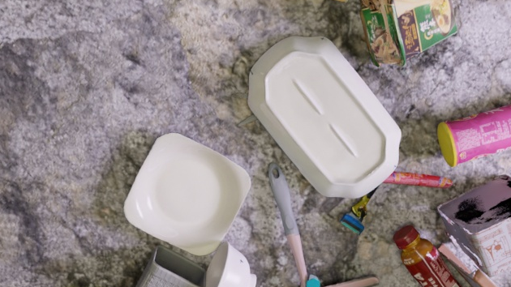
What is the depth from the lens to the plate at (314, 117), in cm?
111.6
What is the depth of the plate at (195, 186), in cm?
114.9
